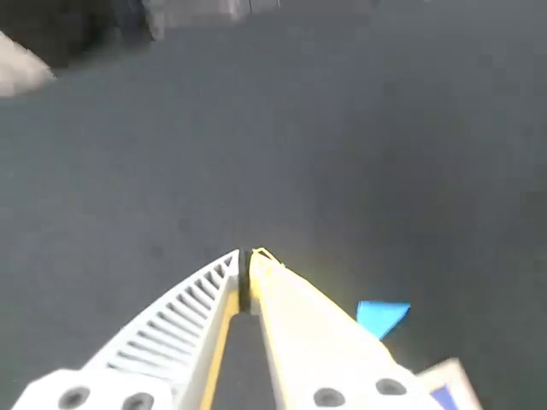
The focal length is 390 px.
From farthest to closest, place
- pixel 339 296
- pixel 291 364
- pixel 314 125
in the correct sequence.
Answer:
pixel 314 125, pixel 339 296, pixel 291 364

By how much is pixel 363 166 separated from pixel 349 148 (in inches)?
0.71

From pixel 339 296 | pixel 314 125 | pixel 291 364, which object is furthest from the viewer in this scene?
pixel 314 125

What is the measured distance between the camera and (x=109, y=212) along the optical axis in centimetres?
30.0

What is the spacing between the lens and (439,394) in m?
0.253

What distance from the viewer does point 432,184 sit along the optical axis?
0.290m

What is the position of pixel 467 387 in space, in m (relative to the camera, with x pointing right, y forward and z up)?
(0.133, 0.255, -0.123)

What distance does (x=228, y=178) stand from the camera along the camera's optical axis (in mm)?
303

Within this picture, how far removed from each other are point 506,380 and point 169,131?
302 millimetres

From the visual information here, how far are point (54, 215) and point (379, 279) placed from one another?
0.248 meters

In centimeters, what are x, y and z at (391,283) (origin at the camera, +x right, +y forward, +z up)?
(8.9, 27.5, -5.9)

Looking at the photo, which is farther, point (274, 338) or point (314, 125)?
point (314, 125)

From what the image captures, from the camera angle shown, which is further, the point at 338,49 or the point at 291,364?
the point at 338,49

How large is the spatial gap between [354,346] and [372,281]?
0.653ft

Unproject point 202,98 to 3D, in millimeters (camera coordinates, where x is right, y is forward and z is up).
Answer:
(-51, 322, 84)

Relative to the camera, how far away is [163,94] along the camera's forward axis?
32.4 centimetres

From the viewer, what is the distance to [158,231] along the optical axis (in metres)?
0.293

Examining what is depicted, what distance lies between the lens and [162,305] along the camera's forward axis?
10.0 centimetres

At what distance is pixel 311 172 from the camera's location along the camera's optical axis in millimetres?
300

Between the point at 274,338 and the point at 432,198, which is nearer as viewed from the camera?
the point at 274,338

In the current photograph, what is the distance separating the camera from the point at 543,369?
26.0 cm

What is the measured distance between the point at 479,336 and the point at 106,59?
1.185 feet
